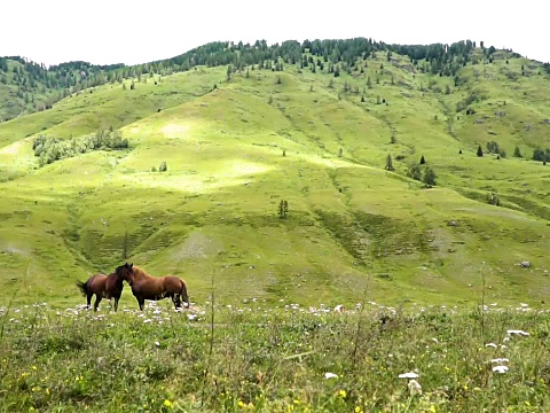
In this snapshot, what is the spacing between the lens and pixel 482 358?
36.6ft

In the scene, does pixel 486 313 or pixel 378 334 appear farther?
pixel 486 313

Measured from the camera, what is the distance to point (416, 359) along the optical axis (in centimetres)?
1188

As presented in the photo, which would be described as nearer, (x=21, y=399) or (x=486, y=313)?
(x=21, y=399)

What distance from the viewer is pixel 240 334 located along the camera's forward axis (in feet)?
48.9

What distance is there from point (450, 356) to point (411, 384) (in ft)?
14.3

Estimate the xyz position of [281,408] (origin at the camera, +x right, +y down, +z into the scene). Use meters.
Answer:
(0.09, 2.97, 7.40)

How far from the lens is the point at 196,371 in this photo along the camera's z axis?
10.9 meters

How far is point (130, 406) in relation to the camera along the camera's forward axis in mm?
8782

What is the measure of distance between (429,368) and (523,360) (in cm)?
196

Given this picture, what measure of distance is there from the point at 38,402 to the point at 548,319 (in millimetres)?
16599

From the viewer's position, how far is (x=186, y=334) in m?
15.8

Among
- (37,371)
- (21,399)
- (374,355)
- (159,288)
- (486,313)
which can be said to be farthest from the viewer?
(159,288)

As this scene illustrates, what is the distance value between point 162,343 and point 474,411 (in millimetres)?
8904

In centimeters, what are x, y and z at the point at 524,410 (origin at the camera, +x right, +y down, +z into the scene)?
(396, 324, 800)

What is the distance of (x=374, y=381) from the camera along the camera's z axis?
32.4 feet

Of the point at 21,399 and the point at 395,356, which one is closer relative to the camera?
the point at 21,399

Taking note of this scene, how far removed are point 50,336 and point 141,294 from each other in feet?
54.3

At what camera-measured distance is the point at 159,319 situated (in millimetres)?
19967

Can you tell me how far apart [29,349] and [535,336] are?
13560 mm

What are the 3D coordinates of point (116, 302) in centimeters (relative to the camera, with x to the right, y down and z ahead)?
(-917, 554, 2922)

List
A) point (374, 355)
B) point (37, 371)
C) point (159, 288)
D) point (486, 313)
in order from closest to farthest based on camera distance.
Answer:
point (37, 371) → point (374, 355) → point (486, 313) → point (159, 288)

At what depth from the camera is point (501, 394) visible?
8.80 m
